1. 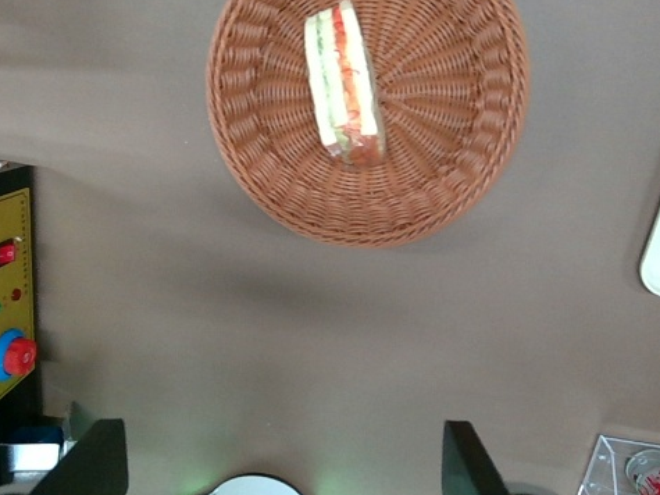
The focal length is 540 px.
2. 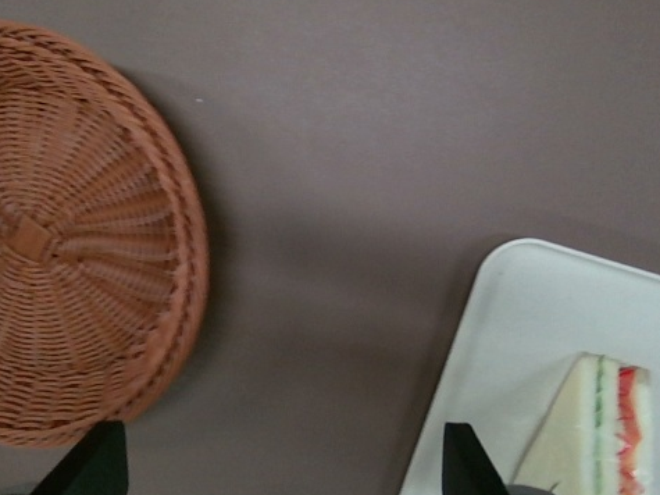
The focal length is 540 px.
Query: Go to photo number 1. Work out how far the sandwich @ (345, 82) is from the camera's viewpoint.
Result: 446 millimeters
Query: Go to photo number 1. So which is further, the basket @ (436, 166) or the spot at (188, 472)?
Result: the spot at (188, 472)
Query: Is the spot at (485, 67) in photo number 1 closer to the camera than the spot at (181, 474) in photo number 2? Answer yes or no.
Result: no
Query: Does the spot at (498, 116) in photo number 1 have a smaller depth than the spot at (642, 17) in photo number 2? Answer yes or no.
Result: no
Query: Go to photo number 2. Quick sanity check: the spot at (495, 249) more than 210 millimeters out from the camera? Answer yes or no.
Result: yes
